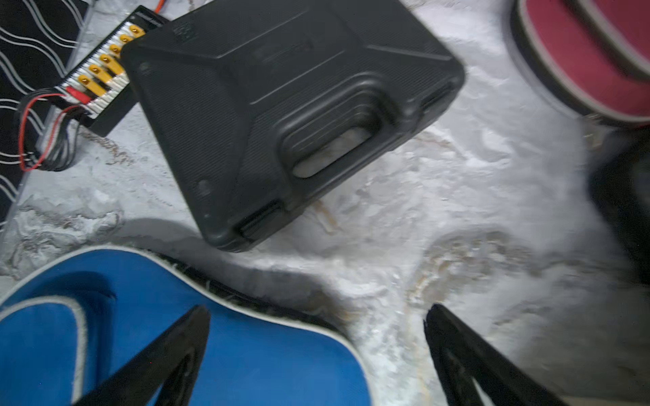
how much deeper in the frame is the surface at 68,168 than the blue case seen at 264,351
~0.080 meters
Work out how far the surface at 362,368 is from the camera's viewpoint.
~0.140 meters
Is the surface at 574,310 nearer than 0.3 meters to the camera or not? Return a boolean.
true
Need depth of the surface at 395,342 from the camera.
~0.179 meters
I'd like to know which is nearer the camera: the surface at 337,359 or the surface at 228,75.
the surface at 337,359
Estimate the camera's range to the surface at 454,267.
~0.193 meters
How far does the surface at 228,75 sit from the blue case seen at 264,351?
~0.184 meters
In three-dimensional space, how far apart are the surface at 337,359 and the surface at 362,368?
~0.016 meters
